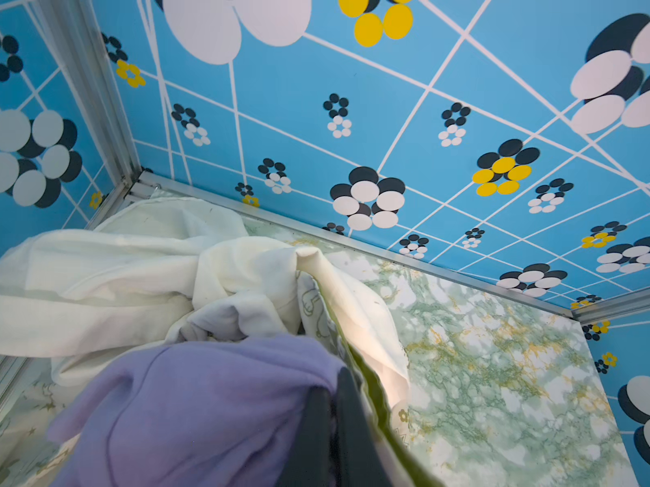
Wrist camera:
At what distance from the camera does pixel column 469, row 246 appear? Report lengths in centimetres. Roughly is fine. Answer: approximately 62 centimetres
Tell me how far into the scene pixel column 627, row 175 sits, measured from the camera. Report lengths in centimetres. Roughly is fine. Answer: approximately 42 centimetres
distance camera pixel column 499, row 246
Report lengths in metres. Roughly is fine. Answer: approximately 0.61 metres
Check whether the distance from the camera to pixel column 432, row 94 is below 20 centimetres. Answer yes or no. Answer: no
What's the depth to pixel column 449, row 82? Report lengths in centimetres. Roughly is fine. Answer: approximately 35 centimetres
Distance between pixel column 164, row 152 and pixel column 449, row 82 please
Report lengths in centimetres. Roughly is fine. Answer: approximately 49 centimetres
